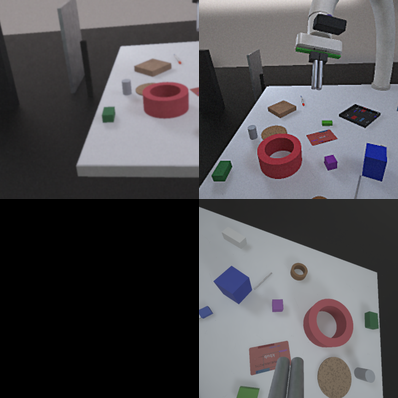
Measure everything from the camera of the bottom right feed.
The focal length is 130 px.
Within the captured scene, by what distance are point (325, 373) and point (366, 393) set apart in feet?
0.375

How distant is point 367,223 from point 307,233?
1.223 m

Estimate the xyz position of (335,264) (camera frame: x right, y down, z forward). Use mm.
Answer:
(126, -115, 424)

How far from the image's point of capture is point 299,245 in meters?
0.417

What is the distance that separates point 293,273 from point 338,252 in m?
1.637

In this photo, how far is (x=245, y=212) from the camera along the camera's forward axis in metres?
1.647

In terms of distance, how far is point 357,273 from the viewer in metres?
0.431

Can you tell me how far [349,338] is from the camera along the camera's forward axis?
28.4cm

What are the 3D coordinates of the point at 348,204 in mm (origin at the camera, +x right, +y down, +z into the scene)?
(895, -1686, 2279)

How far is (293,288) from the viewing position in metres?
0.354

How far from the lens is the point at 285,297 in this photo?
13.34 inches

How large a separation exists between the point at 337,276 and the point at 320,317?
153mm

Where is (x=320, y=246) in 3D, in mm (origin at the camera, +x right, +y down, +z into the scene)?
(305, -713, 1739)

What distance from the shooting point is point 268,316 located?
0.311m

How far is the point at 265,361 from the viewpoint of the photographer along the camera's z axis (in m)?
0.273

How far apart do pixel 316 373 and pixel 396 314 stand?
5.926 feet

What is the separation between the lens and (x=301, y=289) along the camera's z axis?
1.177ft

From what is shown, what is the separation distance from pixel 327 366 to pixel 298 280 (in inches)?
9.21
